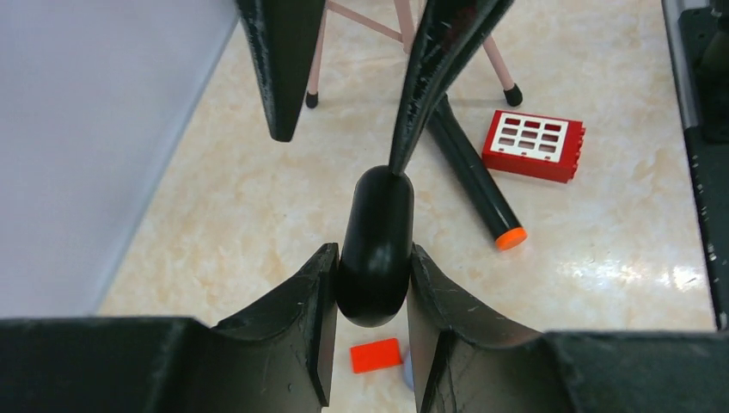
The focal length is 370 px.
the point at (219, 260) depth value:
19.5 inches
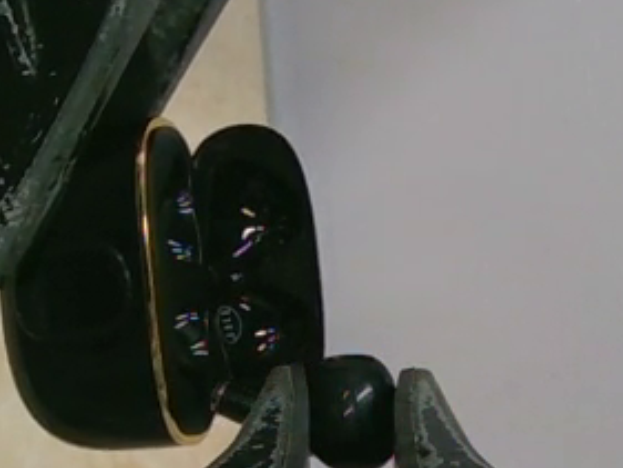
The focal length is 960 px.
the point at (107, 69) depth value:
5.7 inches
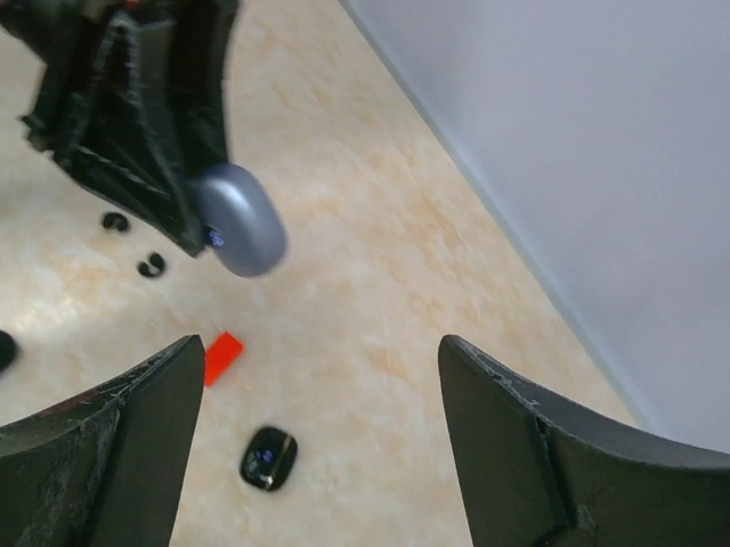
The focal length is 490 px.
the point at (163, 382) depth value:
4.2 inches
